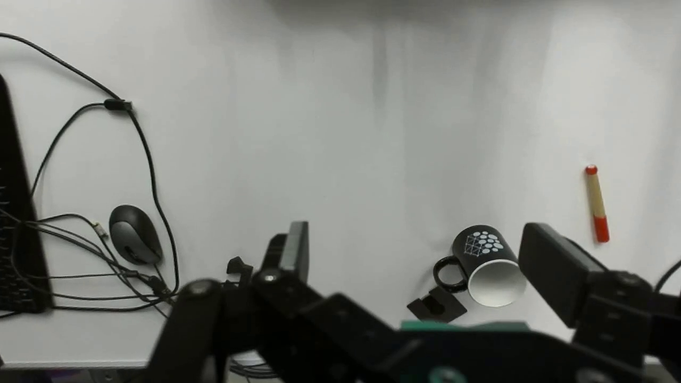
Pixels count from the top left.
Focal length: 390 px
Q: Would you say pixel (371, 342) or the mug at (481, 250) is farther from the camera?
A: The mug at (481, 250).
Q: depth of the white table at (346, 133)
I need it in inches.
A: 23.3 inches.
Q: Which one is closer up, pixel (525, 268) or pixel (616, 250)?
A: Pixel (525, 268).
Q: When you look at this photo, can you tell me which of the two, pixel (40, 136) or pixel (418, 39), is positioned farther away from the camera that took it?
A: Pixel (40, 136).
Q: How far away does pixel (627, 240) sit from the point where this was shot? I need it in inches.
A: 24.9 inches.
